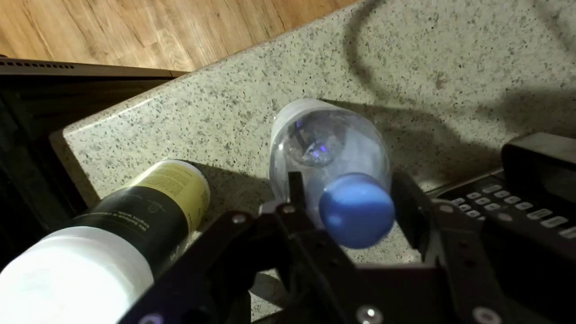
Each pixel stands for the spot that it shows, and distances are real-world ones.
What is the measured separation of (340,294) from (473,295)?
3.0 cm

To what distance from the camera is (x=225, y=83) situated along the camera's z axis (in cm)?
37.1

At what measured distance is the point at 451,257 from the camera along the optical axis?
92 mm

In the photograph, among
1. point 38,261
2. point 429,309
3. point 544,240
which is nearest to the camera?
point 429,309

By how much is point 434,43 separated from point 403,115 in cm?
8.5

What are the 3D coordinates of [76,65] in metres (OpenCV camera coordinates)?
(-0.325, -0.148, 0.503)

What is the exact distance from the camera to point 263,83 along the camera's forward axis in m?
0.372

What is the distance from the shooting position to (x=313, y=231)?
104 millimetres

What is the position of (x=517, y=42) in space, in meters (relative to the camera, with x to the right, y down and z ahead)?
(0.255, -0.135, 0.371)

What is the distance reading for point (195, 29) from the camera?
1.147 metres

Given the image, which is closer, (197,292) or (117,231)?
(197,292)

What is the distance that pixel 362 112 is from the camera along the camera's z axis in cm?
38.3

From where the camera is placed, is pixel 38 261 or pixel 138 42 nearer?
pixel 38 261

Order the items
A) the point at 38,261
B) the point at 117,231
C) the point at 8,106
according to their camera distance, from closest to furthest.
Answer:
the point at 38,261, the point at 117,231, the point at 8,106

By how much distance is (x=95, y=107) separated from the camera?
0.503 m

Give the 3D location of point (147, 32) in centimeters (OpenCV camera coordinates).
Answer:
(-49.4, -45.2, 114.5)

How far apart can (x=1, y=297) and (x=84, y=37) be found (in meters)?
1.216

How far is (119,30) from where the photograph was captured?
3.749 feet

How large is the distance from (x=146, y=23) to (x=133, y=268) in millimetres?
1153

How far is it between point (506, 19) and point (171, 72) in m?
0.824

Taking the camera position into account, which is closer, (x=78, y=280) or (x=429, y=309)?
(x=429, y=309)

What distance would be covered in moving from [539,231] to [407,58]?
29.9cm

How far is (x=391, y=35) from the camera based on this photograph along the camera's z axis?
36.5 cm
